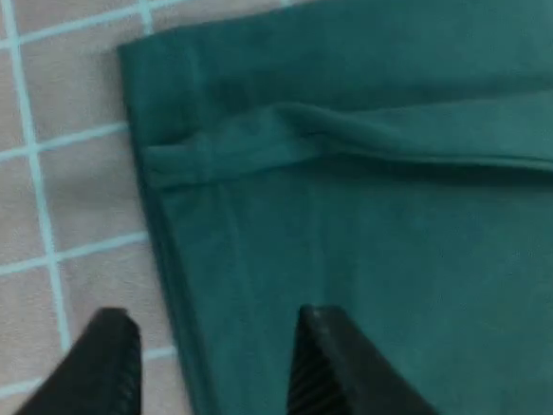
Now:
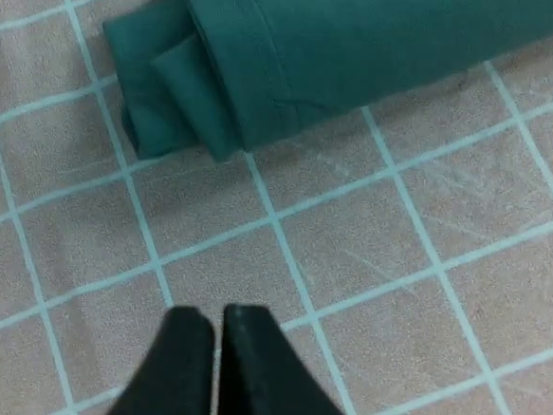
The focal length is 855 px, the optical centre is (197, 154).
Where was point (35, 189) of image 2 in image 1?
out of view
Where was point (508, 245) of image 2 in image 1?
out of view
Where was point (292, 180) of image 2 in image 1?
out of view
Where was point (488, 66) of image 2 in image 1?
out of view
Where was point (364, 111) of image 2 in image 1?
out of view
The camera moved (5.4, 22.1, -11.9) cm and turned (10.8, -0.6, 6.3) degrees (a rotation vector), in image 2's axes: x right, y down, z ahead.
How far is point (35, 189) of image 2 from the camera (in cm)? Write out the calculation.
Match in image 1: out of view, so can't triangulate
Depth by eye ≈ 34.4 cm
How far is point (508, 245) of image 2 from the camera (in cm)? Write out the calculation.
Match in image 1: out of view, so can't triangulate
Depth by eye ≈ 30.6 cm
